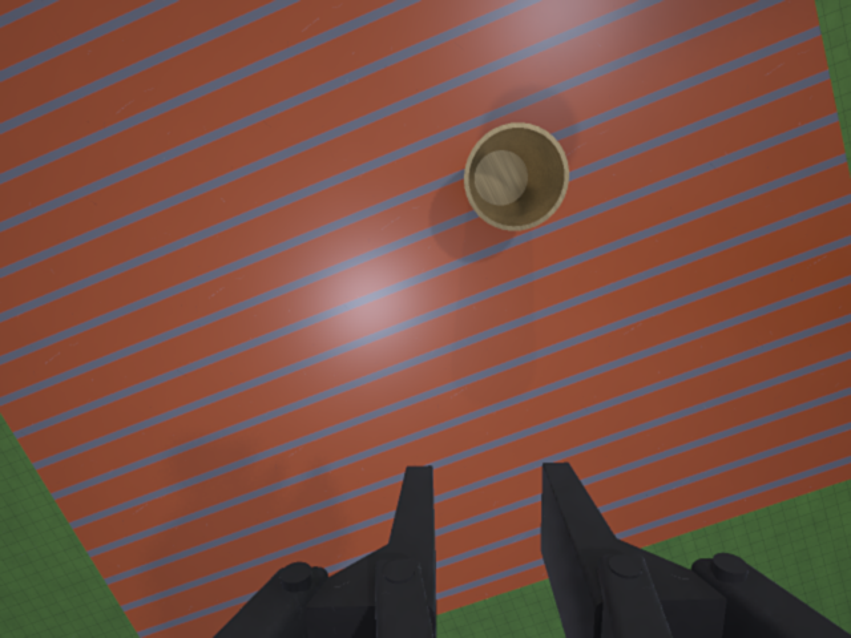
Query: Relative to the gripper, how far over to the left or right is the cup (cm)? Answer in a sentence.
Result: I'd say 5.7 cm to the right.
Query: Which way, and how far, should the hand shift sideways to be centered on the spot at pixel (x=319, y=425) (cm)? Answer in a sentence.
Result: That's 11.3 cm to the left.
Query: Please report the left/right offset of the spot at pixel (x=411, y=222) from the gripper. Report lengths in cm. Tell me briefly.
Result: Probably 2.8 cm to the left.
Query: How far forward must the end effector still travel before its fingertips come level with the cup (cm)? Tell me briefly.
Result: About 36.2 cm, forward only.
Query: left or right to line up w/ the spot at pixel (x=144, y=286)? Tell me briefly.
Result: Left, that's it.
